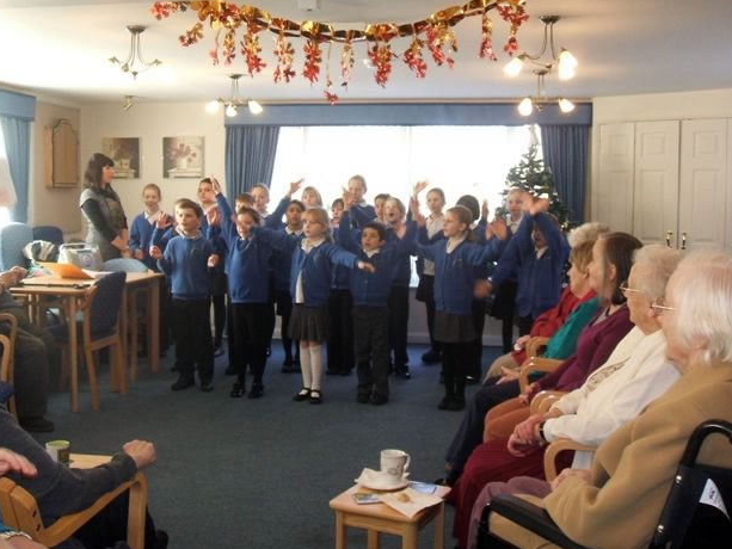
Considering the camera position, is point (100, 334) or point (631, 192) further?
point (631, 192)

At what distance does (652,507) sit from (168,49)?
5232 millimetres

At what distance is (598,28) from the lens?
17.5 feet

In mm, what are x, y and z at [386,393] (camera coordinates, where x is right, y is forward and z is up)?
(140, 5899, -819)

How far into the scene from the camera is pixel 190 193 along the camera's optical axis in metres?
9.20

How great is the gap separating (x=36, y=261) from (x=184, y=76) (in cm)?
210

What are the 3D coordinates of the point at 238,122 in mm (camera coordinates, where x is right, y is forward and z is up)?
(-1349, 9049, 1608)

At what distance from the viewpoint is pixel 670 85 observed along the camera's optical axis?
7720 mm

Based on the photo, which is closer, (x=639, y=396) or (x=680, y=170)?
(x=639, y=396)

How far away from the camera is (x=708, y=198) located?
26.6 ft

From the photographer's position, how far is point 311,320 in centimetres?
585

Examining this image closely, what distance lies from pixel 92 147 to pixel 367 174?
3.10 m

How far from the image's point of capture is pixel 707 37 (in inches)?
220

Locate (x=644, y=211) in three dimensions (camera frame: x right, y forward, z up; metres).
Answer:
(2.71, 8.35, 0.61)

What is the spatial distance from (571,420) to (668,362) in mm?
443

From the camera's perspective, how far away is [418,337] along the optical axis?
349 inches

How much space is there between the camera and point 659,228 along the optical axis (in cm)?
830

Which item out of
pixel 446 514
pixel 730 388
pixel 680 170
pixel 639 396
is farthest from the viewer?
pixel 680 170

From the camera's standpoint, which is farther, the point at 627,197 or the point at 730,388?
the point at 627,197

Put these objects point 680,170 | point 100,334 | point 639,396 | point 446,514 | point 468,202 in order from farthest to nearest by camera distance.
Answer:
1. point 680,170
2. point 468,202
3. point 100,334
4. point 446,514
5. point 639,396

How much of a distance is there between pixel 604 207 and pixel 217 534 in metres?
6.09

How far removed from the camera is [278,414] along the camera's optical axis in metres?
5.58

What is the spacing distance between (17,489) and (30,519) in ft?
0.26
